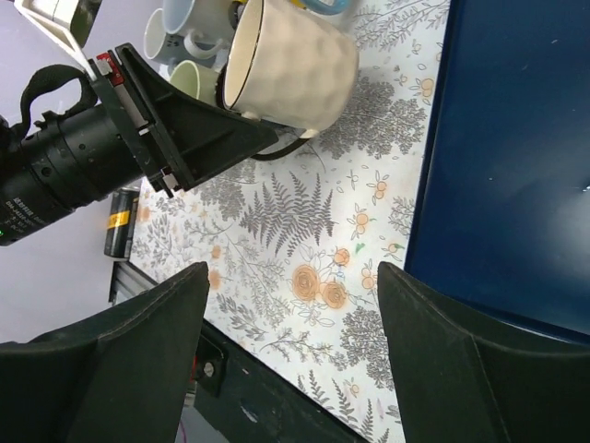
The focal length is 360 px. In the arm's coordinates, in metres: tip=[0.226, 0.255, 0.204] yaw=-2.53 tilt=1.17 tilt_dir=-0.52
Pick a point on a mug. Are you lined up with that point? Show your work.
Mug: at (291, 71)
Going straight down, the gripper lands at: (464, 271)
Offset right in the picture ≈ -0.063 m
Offset up in the picture ≈ 0.138 m
Picture right, in the arm's axes = (cos(yaw), sin(yaw)) = (cos(-2.53), sin(-2.53)) = (-0.819, -0.574)
Picture up, in the arm's axes = (-sin(yaw), cos(yaw)) = (0.574, -0.819)
Move = offset right × picture right + offset up × picture up = -0.063 × (-0.819, -0.574) + 0.138 × (0.574, -0.819) = (0.131, -0.077) m
Target = tip + move = (0.226, 0.255) + (0.131, -0.077) = (0.357, 0.178) m
Distance to move = √(0.131² + (-0.077)²) = 0.152 m
Lined up (within 0.02 m)? 0.152 ≥ 0.02, so no
